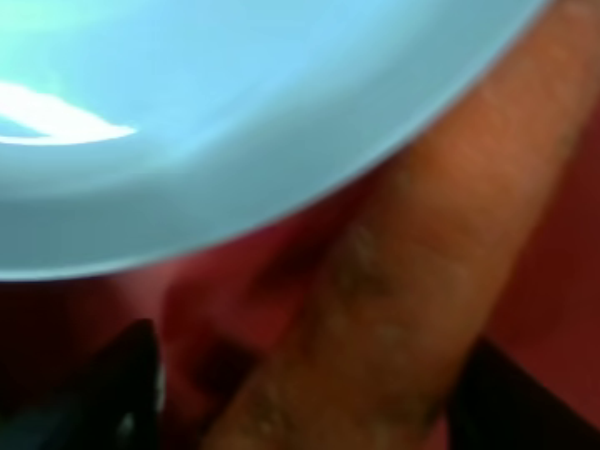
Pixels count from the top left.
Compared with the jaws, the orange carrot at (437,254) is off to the right.
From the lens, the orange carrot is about seven centimetres away.
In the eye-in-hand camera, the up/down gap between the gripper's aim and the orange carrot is three centimetres up.
